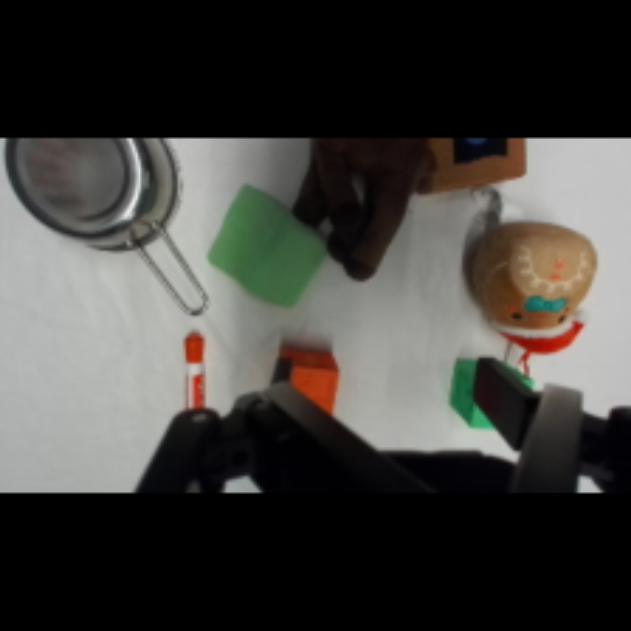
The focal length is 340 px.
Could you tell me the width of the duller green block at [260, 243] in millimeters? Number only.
95

